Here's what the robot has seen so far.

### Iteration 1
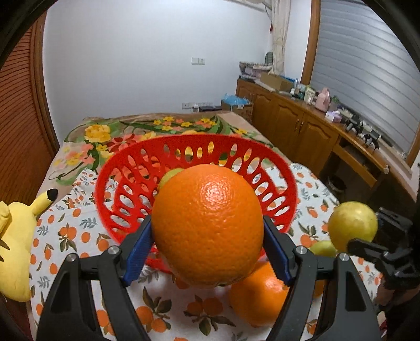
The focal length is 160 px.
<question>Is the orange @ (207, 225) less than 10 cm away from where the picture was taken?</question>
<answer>yes</answer>
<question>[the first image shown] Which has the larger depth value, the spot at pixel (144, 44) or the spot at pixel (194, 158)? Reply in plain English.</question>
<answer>Of the pair the spot at pixel (144, 44) and the spot at pixel (194, 158), the one farther out is the spot at pixel (144, 44).</answer>

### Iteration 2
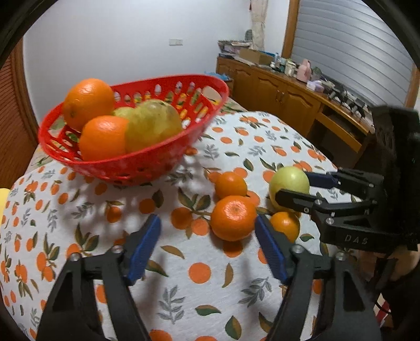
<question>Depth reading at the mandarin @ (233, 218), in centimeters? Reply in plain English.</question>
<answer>The distance from the camera to the mandarin @ (233, 218) is 13.6 cm.</answer>
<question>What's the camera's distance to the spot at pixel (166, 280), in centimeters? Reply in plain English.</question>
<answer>The distance from the camera to the spot at pixel (166, 280) is 12.1 cm.</answer>
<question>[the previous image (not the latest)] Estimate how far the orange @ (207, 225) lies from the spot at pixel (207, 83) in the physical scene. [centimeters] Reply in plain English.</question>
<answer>A string stretched from the spot at pixel (207, 83) to the orange @ (207, 225) would measure 216.5 cm.</answer>
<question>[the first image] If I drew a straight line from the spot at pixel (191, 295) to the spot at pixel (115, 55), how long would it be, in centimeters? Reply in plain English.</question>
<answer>In the real scene, the spot at pixel (191, 295) and the spot at pixel (115, 55) are separated by 206.2 cm, point to point.</answer>
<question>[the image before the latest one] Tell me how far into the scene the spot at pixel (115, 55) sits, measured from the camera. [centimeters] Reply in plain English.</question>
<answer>The depth at the spot at pixel (115, 55) is 119.4 cm.</answer>
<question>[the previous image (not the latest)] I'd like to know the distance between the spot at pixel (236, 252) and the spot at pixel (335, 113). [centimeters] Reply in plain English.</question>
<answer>The real-world distance between the spot at pixel (236, 252) and the spot at pixel (335, 113) is approximately 149.9 cm.</answer>
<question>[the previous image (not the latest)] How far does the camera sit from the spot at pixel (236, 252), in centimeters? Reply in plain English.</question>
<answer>The range from the camera to the spot at pixel (236, 252) is 7.4 cm.</answer>
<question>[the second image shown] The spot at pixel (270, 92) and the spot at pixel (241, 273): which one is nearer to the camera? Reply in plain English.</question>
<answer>Weighing the spot at pixel (270, 92) against the spot at pixel (241, 273) for camera distance, the nearer is the spot at pixel (241, 273).</answer>
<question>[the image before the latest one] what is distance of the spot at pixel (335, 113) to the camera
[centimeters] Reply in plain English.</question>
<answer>The range from the camera to the spot at pixel (335, 113) is 97.9 cm.</answer>
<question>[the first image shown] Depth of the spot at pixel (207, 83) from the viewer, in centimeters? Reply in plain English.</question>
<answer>The estimated depth of the spot at pixel (207, 83) from the camera is 187.0 cm.</answer>
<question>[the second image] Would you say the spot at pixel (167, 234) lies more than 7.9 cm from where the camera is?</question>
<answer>yes</answer>
